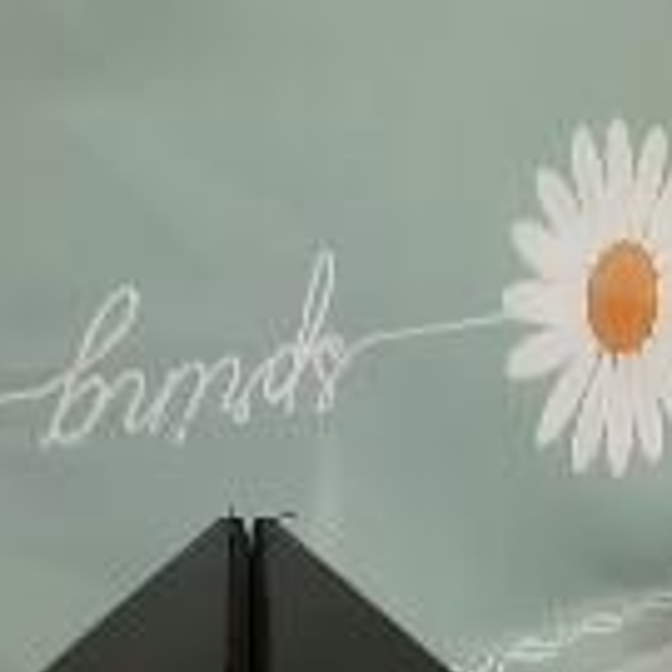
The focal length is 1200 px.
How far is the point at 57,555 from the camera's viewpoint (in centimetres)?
29.5

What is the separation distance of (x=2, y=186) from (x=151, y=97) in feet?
0.155

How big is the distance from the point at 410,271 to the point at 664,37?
14.2 centimetres

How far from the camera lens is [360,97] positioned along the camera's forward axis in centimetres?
34.5

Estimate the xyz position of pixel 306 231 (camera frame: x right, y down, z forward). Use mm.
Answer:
(-8, -29, 336)

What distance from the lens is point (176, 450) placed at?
1.032ft

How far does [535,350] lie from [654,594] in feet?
0.383

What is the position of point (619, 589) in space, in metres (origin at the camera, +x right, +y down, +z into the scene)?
(0.102, 0.092, 0.436)

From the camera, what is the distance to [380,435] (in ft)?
1.177

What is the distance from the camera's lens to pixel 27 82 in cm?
28.2

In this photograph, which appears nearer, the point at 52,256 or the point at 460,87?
the point at 52,256

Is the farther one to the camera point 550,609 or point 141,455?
point 550,609

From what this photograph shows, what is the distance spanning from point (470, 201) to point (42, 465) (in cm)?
16.0

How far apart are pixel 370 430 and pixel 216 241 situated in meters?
0.078

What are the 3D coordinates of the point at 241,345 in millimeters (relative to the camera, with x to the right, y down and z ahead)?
(-26, 3, 325)

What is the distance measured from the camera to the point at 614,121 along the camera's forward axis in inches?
16.33

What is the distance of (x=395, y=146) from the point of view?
35.5 centimetres

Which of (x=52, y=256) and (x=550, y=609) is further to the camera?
(x=550, y=609)

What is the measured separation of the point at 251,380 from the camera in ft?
1.076

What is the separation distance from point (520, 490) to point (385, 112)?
0.134 meters

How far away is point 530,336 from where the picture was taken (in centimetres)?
39.6
